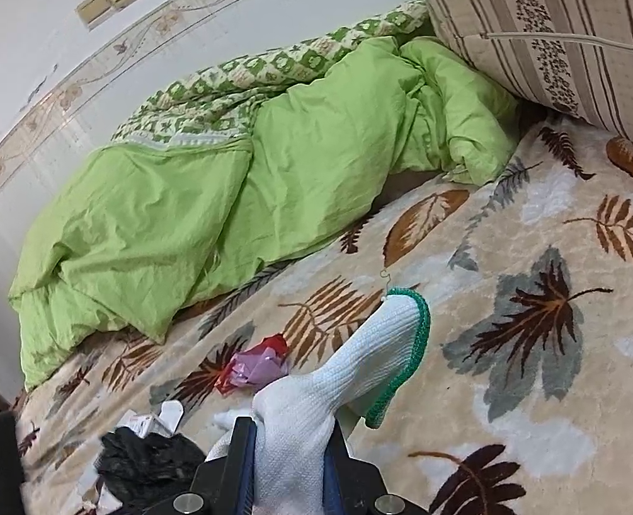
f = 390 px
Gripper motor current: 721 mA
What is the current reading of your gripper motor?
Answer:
It reads 721 mA.
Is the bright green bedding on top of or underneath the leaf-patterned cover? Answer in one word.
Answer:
On
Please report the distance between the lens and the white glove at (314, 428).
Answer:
4.0 in
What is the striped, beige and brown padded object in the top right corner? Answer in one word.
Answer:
Cushion
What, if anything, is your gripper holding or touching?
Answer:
The gripper is holding a white knitted glove with a green-edged cuff.
